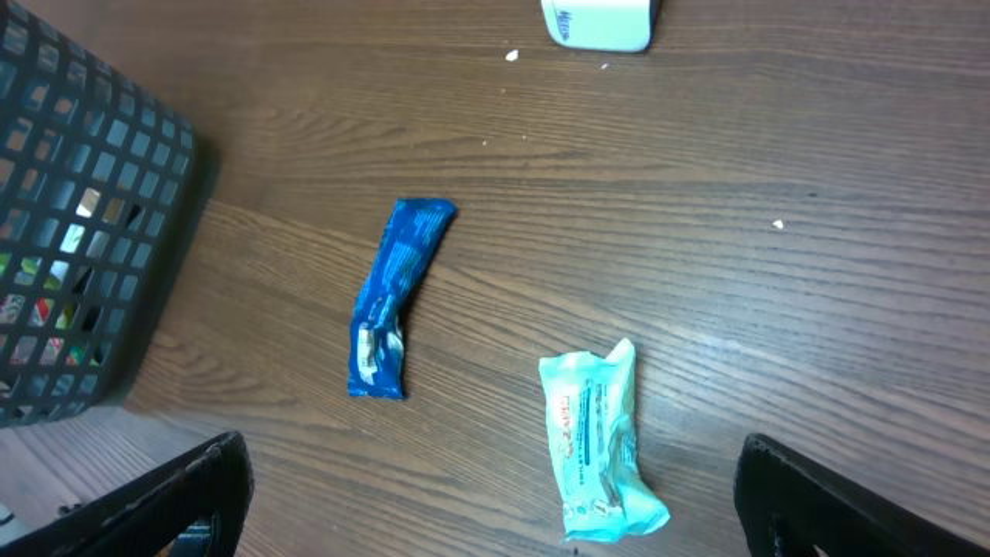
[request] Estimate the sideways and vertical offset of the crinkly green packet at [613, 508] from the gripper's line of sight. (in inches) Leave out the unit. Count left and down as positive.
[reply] (-2.9, 7.3)
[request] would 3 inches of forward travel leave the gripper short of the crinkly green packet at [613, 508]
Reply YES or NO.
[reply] YES
